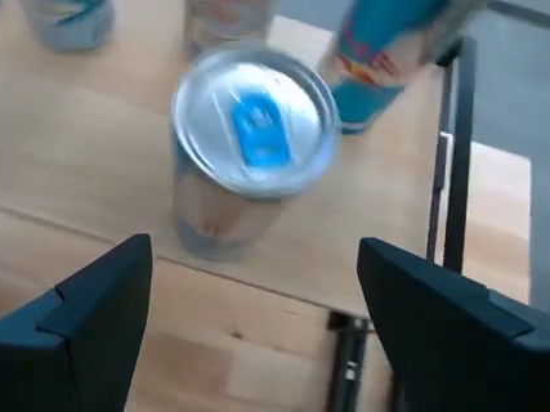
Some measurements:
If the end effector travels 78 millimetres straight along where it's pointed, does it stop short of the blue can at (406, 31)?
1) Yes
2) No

1) Yes

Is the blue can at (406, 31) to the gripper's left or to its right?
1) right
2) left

1) right

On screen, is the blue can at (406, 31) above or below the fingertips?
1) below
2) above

2) above

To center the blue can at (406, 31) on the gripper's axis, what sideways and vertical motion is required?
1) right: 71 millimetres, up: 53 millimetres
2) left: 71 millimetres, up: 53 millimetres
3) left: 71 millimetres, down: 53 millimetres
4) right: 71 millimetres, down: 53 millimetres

1) right: 71 millimetres, up: 53 millimetres

